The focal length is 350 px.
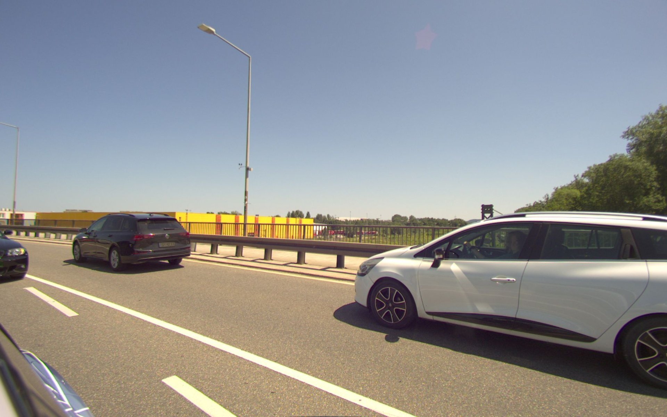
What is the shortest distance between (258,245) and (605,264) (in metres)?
8.30

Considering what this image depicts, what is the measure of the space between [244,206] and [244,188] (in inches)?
29.7

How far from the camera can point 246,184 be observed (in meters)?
15.4

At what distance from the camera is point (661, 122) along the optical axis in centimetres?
6522

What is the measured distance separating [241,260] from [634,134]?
92.6 meters

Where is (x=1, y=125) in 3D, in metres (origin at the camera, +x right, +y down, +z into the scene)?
(-26.42, -6.44, 28.01)

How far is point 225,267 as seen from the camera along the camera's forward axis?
382 inches

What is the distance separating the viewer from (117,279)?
786 centimetres

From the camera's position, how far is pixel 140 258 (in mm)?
8004

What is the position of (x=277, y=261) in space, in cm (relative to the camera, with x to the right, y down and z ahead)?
(-147, 152, 1004)

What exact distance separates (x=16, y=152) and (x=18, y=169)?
136 cm

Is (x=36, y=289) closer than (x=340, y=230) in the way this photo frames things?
Yes

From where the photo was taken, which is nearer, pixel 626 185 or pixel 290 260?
pixel 290 260

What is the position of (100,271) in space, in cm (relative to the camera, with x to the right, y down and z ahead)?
(-588, 160, 894)

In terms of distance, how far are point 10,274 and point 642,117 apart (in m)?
102

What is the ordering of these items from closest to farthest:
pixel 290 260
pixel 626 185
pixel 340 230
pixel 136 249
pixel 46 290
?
pixel 46 290
pixel 136 249
pixel 290 260
pixel 340 230
pixel 626 185

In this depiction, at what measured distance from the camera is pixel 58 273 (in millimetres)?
8768

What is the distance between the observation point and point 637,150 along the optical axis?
233 ft

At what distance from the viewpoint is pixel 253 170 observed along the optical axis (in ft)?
51.1

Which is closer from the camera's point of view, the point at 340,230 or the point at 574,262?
the point at 574,262

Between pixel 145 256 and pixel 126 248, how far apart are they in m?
1.22

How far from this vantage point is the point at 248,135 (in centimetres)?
1558

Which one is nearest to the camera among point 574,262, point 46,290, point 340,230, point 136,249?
point 574,262
